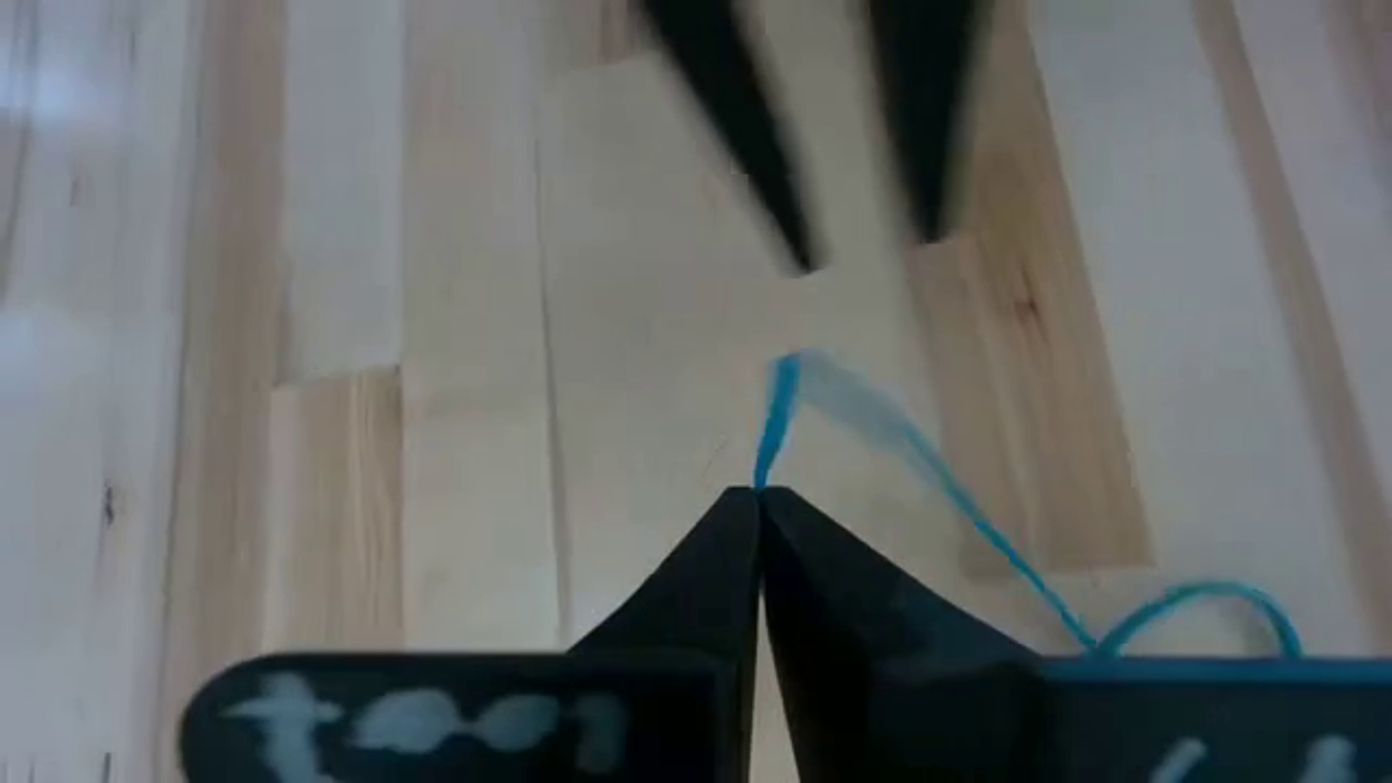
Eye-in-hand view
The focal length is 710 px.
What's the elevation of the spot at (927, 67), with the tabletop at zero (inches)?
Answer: 3.6
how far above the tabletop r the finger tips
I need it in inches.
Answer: 2.2
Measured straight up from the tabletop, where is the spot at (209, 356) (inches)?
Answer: 0.0
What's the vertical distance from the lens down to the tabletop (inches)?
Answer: 6.6
